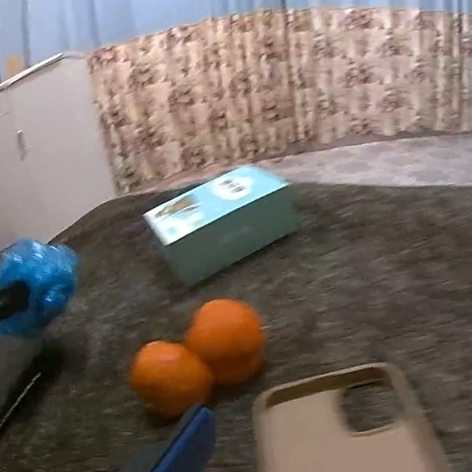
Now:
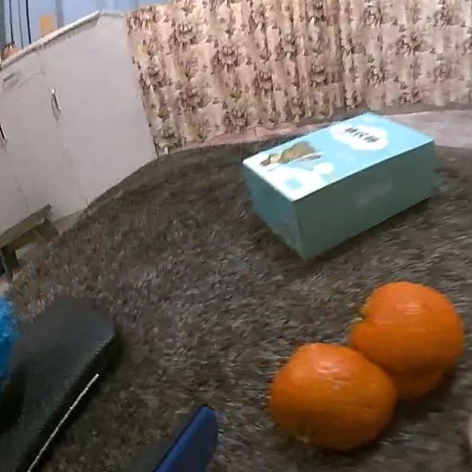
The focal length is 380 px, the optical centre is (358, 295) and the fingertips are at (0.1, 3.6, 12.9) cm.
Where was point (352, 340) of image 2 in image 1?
[183, 340]
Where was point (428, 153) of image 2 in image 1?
[285, 196]
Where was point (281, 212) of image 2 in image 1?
[166, 252]
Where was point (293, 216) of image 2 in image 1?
[172, 255]
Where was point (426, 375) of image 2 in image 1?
[236, 367]
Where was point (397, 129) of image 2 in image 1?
[264, 178]
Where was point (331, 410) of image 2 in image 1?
[160, 385]
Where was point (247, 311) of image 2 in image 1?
[140, 326]
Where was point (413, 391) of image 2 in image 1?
[229, 378]
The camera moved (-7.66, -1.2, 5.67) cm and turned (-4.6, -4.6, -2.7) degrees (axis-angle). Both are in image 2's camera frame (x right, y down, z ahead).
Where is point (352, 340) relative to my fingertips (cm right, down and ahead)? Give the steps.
In image 1: (183, 340)
Lens distortion: too large to triangulate
Estimated depth ≈ 13.8 cm
Right of the camera = (x − centre x) × depth ÷ focal length = (352 − 358) × 13.8 ÷ 380 = -0.2 cm
Down from the camera = (y − centre y) × depth ÷ focal length = (340 − 295) × 13.8 ÷ 380 = 1.6 cm
Offset = (right, down, depth) − fingertips = (-0.2, 1.6, 13.8) − (0.1, 3.6, 12.9) = (-0.3, -2.0, 0.9) cm
If I closed now, would that point be between the fingertips? maybe
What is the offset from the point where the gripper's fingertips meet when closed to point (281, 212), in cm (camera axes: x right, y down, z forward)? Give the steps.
In image 1: (166, 252)
Lens distortion: too large to triangulate
Estimated depth ≈ 20.9 cm
Right of the camera ≈ -4.4 cm
Down from the camera ≈ -4.7 cm
Offset = (right, down, depth) − fingertips = (-4.4, -4.7, 20.9) − (0.1, 3.6, 12.9) = (-4.5, -8.3, 8.0) cm
If I closed now, would that point be between the fingertips? no
